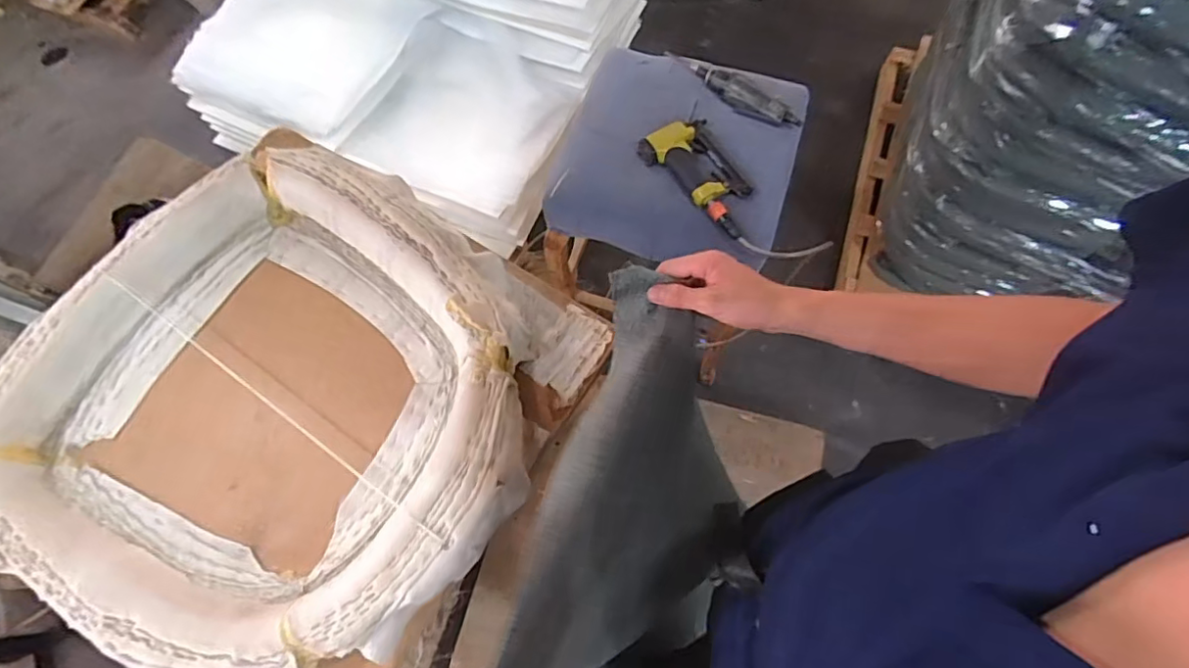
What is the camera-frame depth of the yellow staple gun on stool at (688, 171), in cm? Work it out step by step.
Opposite edges: (637, 145), (742, 236)
Physical size across the view ≈ 25.5 cm
Size in the image = √((742 − 637)² + (236 − 145)²) = 139 px
Focal length ≈ 580 px
Distance = focal length × physical size ÷ size in the image = 580 × 25.5 ÷ 139 = 106.4 cm
